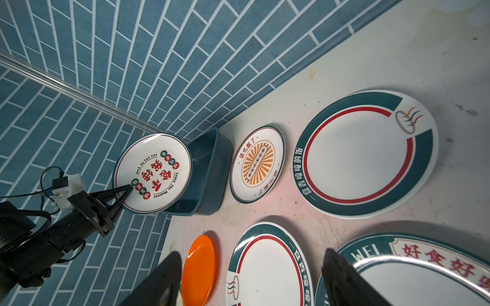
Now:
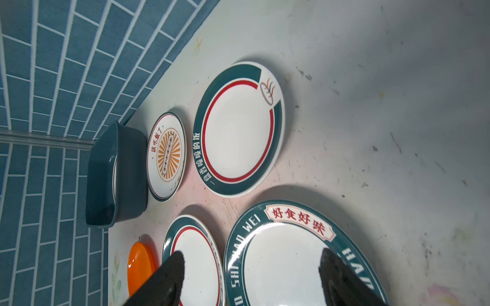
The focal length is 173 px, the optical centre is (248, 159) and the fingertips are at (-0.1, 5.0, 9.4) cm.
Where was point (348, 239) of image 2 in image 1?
out of view
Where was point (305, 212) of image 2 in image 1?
[467, 260]
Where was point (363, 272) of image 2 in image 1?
out of view
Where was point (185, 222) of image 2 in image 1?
[267, 231]
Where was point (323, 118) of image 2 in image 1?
out of view
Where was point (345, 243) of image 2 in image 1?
out of view
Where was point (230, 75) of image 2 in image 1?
[354, 100]
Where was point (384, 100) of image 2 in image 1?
out of view
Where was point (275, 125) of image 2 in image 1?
[415, 155]
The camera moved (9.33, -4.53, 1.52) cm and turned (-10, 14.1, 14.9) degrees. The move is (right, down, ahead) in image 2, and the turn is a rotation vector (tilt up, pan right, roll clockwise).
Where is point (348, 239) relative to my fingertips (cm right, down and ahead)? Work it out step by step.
Match in image 1: out of view, so can't triangulate
Estimated depth ≈ 14.8 cm
Right of the camera ≈ 8.5 cm
Down from the camera ≈ 6.3 cm
From the fingertips = (right, down, depth) − fingertips = (8.5, 6.3, 14.8) − (-0.1, 5.0, 9.4) = (8.6, 1.3, 5.4) cm
Would the fingertips close on that exact spot? no
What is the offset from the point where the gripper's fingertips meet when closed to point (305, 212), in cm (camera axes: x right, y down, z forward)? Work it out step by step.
Match in image 1: (467, 260)
Lens distortion: small
Without the rotation = (467, 260) rotated by (10, -14.1, -14.9) degrees = (384, 168)
Shift in x = 384 − 305 = 79 px
Pixels from centre = 384 − 248 = 136 px
Depth = (focal length × move right − pixels from centre × move ahead) / shift = (173 × 9.33 − 136 × 1.52) / 79 = (1614.09 − 206.72) / 79 = 1407.37 / 79 = 17.8 cm
Right of the camera ≈ 5.7 cm
Down from the camera ≈ 5.0 cm
From the fingertips = (right, down, depth) − fingertips = (5.7, 5.0, 17.8) − (-0.1, 5.0, 9.4) = (5.8, 0.0, 8.4) cm
Would the fingertips close on that exact spot? no
